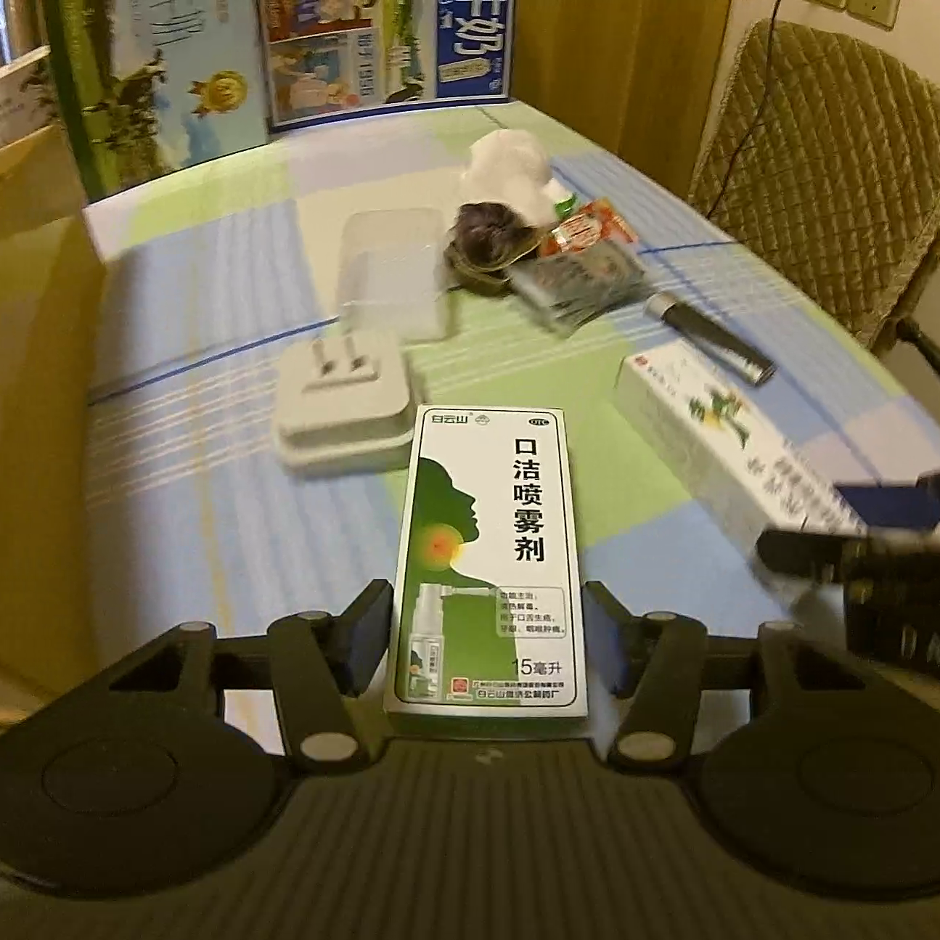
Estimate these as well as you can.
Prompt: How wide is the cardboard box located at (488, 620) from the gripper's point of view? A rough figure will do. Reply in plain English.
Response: I'd put it at 5 centimeters.

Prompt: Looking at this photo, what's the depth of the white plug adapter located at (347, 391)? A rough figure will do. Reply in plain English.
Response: I'd say 21 centimeters.

